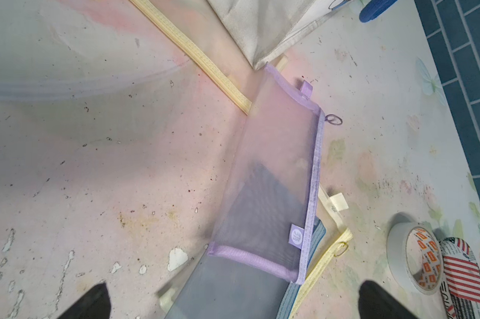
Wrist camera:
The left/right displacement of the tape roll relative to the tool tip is 28.6 centimeters to the right.
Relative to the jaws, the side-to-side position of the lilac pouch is 4.5 centimeters to the right.
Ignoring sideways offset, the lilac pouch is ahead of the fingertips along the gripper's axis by 18.9 centimeters.
